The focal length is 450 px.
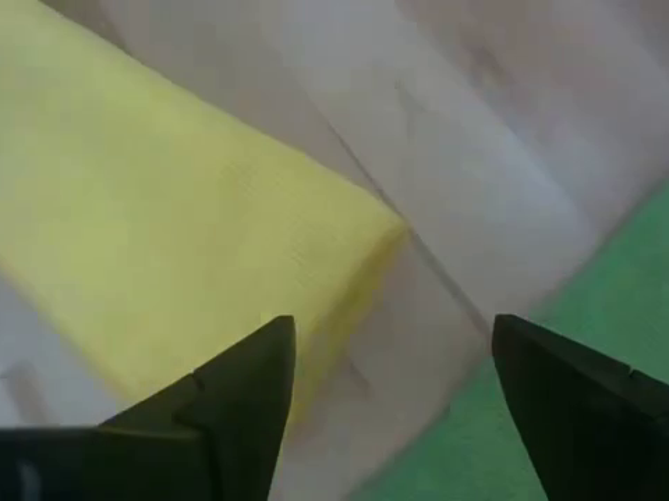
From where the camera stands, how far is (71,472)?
1.41 inches

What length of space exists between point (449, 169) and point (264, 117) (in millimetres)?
71

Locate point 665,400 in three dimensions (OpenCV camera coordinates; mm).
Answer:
(48, 22, 63)

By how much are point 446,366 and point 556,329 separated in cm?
3.6

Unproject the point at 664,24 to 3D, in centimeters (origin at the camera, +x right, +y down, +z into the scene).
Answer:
(9.9, -6.8, 13.0)

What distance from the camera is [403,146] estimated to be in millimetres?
152

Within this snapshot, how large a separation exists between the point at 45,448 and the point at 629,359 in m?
0.144

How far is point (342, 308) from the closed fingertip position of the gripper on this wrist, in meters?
0.037

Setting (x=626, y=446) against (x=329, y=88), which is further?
(x=329, y=88)

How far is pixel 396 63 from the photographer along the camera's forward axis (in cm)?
15.4

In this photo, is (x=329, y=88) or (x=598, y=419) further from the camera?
(x=329, y=88)

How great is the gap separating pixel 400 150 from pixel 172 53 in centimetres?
10.2

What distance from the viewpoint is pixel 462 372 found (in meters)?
0.143

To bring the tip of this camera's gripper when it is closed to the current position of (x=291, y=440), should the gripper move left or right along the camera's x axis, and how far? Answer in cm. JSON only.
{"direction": "left", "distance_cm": 2.9}

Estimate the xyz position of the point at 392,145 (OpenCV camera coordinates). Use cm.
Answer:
(2.0, -3.6, 15.3)

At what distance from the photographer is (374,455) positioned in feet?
0.493

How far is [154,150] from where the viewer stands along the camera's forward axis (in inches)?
6.32

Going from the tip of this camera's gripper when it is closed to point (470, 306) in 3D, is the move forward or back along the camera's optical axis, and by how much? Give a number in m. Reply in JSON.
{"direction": "forward", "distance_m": 0.035}

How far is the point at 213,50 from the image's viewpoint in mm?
175

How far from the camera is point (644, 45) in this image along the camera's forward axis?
132mm

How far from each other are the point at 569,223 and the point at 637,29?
0.203 feet

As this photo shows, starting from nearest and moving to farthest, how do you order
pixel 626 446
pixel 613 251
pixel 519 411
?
pixel 626 446 → pixel 519 411 → pixel 613 251

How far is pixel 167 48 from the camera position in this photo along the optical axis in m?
0.182

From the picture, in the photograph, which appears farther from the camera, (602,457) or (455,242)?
(455,242)

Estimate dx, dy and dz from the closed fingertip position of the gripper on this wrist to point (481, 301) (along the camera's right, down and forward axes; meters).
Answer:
(0.032, -0.003, 0.034)

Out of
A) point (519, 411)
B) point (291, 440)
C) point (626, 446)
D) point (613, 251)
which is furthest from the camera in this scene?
point (291, 440)

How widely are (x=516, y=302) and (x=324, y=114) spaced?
0.299 ft
